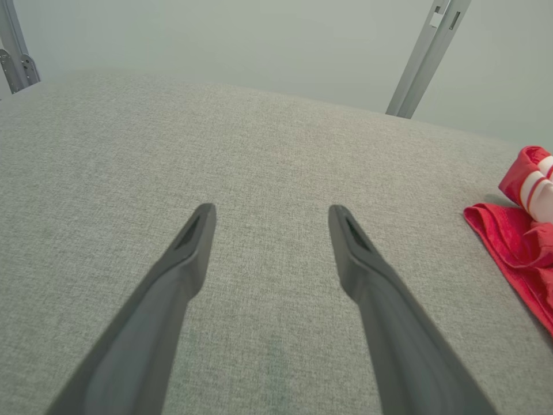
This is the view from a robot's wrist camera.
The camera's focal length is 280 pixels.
Is the point at [362, 129] farther from the camera than the point at [462, 246], or is it the other way around?
(A) the point at [362, 129] (B) the point at [462, 246]
Answer: A
Give me the difference in range between the point at [495, 395] and the point at [59, 359], the first being farther.
Answer: 26 millimetres
How far away from the viewer does the point at [522, 47] sit?
(A) 1064 millimetres (B) 354 millimetres (C) 204 millimetres (D) 614 millimetres
Answer: D
Check whether the distance from the camera to the point at [336, 165] exceeds 600 millimetres.
(A) No (B) Yes
Answer: A
how far away is the point at [398, 36] from the camera in this shot
(A) 619 millimetres (B) 1345 millimetres
Answer: A
